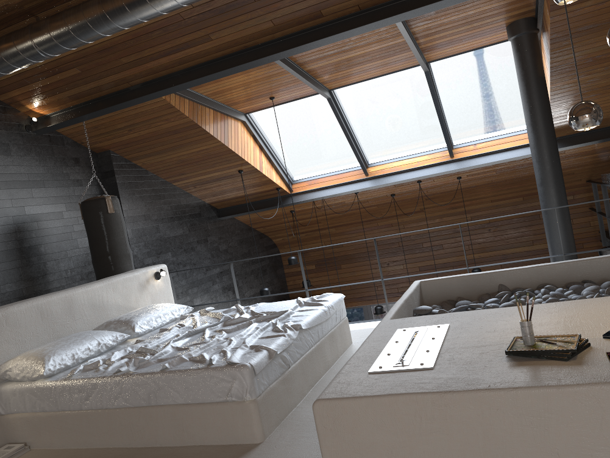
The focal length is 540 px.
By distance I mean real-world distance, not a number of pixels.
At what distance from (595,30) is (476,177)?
11.6 feet

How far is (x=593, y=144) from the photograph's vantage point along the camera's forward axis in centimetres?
770

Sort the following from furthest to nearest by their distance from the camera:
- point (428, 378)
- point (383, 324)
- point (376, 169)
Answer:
point (376, 169)
point (383, 324)
point (428, 378)

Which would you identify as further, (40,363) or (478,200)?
(478,200)

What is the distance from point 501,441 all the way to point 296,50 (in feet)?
13.0

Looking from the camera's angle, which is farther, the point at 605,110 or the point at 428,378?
the point at 605,110

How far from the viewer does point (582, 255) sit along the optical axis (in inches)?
372

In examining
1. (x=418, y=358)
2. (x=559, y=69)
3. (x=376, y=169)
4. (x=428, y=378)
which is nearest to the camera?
(x=428, y=378)

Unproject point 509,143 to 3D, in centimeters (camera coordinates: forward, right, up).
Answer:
(767, 290, 121)

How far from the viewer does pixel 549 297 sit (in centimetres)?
381

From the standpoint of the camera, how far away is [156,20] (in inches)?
188

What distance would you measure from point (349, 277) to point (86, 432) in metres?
8.02

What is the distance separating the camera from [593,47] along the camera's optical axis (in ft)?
18.0

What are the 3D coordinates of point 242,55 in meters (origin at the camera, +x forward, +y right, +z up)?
(5.27, -0.61, 1.69)

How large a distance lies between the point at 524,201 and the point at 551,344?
785 cm

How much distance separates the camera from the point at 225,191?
341 inches

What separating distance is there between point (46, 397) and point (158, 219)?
180 inches

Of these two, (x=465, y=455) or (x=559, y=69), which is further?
(x=559, y=69)

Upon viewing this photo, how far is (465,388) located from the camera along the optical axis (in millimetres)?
2089

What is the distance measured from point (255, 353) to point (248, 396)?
277 mm

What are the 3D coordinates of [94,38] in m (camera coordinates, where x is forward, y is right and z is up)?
(4.47, -1.74, 1.57)

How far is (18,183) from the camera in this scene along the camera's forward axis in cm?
587

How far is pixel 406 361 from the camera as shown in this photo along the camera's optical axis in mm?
2527
